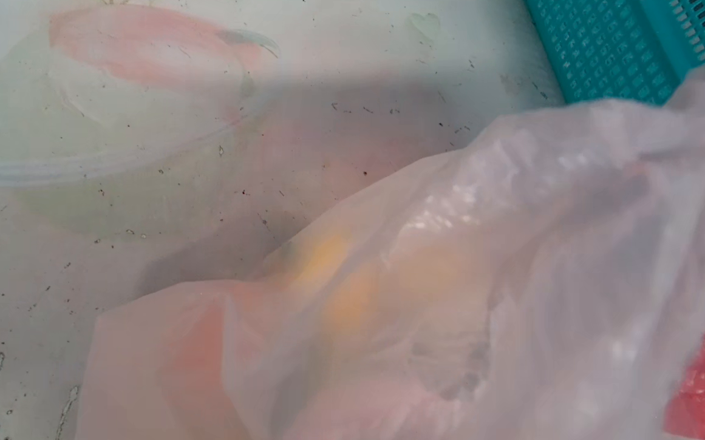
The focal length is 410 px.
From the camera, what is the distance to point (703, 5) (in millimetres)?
560

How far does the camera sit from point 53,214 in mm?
245

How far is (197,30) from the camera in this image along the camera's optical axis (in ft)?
1.114

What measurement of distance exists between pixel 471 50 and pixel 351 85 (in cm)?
14.5

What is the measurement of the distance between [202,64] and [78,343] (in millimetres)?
221

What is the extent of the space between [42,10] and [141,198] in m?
0.173

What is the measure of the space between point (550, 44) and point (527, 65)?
30 millimetres

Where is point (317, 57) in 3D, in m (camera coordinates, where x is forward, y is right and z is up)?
(0.373, -0.035, 0.134)

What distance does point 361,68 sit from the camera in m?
0.386

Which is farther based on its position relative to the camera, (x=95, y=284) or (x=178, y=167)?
(x=178, y=167)

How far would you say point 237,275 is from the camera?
275mm

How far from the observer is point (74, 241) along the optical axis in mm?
244

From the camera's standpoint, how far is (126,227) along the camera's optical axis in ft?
0.851

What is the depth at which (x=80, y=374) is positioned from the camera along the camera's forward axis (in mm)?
219

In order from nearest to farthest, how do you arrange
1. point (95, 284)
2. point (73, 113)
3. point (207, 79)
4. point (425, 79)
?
point (95, 284) < point (73, 113) < point (207, 79) < point (425, 79)

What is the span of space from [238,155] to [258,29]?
0.123 metres

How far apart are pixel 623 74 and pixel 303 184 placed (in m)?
0.281

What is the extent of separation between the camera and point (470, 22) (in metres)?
0.460

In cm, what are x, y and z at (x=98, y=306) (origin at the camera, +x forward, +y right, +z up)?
(23.6, -16.3, -5.2)

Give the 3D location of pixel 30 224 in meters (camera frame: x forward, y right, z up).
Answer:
(0.238, -0.211, -0.003)

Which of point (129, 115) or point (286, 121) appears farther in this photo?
point (286, 121)

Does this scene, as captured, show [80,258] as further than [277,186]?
No

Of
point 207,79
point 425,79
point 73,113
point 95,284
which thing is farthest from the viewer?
point 425,79
